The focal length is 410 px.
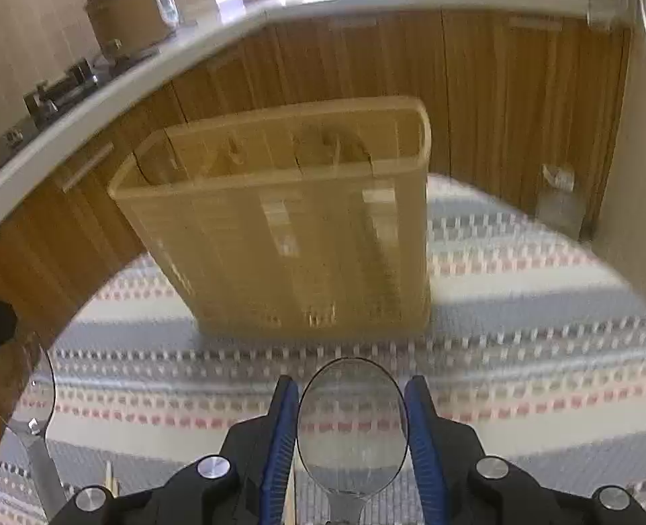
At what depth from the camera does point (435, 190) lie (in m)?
0.400

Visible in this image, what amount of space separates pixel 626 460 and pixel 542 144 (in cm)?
111.7

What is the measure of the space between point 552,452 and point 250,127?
0.935ft

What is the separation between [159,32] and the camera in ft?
3.322

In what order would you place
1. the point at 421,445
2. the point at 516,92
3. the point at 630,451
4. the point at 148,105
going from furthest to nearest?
the point at 516,92, the point at 148,105, the point at 630,451, the point at 421,445

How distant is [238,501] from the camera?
0.241 feet

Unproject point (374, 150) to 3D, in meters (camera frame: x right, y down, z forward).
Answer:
(0.032, -0.072, 0.258)

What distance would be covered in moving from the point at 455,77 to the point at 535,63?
23.4 cm

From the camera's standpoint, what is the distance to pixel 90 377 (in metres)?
0.321

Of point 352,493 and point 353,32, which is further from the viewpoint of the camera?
point 353,32

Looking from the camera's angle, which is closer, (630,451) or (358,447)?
(358,447)

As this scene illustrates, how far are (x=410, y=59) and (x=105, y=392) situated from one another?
110.4cm

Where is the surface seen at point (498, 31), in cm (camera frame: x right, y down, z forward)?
(44.4, -62.0, 89.7)

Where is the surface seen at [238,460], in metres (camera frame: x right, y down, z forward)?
(-0.020, 0.044, 0.085)

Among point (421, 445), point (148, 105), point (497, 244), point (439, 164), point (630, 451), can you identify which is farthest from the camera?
point (439, 164)

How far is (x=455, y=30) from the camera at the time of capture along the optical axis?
94.5 centimetres

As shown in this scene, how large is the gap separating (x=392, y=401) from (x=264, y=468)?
4.8 centimetres

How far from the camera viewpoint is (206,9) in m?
1.427

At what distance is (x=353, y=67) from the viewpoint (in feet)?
3.733

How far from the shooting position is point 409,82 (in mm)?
1110

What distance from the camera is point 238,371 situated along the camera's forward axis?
29.8cm

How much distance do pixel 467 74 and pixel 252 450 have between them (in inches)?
46.32

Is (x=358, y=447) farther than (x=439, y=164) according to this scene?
No
